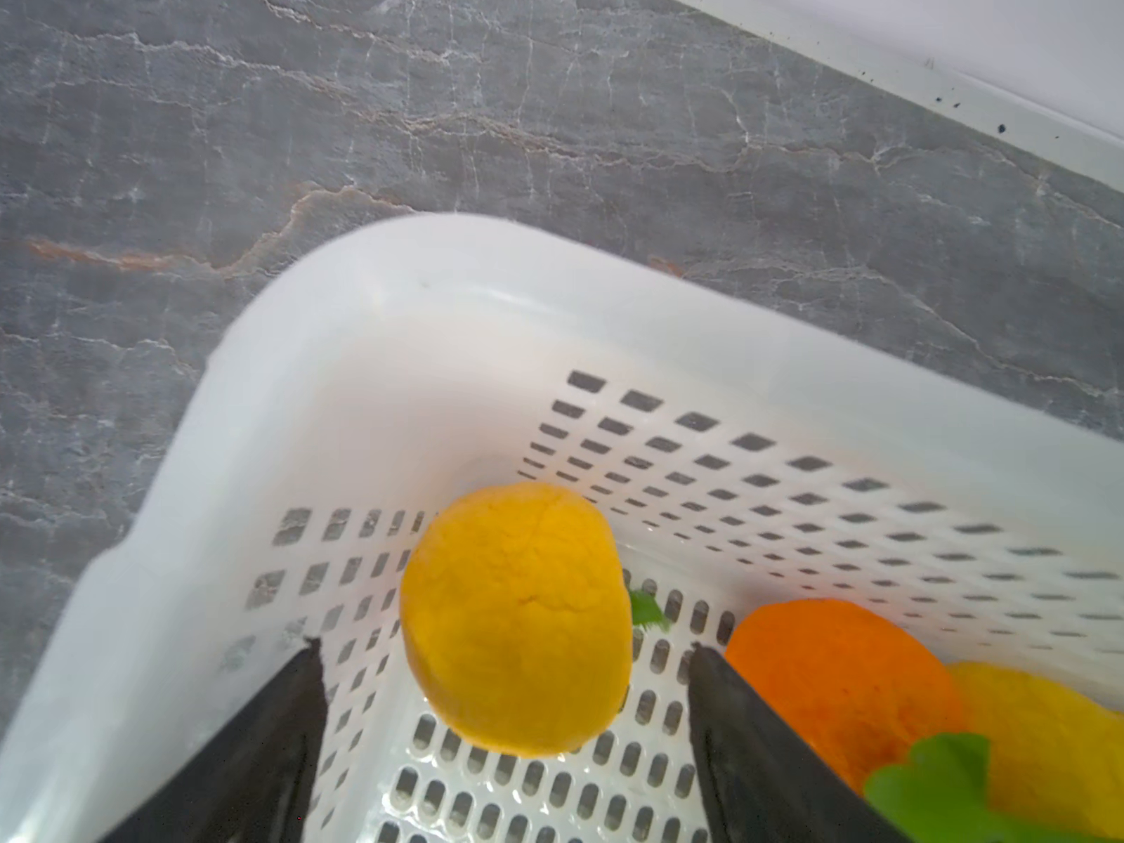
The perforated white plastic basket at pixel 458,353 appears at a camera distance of 8.6 centimeters.
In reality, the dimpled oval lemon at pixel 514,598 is 5.4 centimeters wide.
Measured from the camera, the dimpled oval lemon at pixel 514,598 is 10.6 centimeters away.
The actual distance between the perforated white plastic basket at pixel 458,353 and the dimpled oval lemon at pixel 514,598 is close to 5.4 centimeters.
